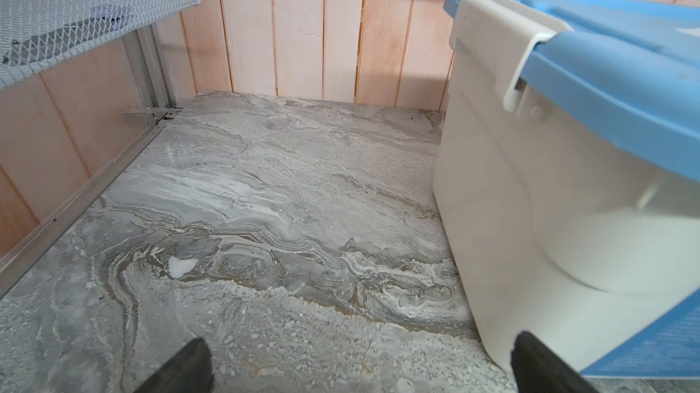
The blue lid lies roughly 4in from the fingertips.
Relative to my fingers, the white rack at (x=24, y=10) is on my left.
To be level with the white rack at (x=24, y=10), the gripper must still advance 6in.
